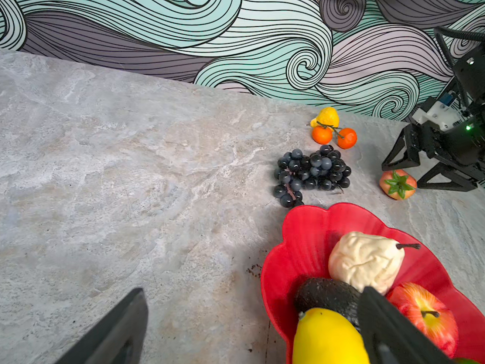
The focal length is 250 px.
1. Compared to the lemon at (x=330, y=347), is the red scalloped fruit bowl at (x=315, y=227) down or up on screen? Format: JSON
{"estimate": "up"}
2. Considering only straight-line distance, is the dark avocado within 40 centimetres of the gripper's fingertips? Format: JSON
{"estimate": true}
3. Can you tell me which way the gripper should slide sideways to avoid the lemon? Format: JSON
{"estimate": "left"}
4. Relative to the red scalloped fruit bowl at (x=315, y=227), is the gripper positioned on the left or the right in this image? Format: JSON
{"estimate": "left"}
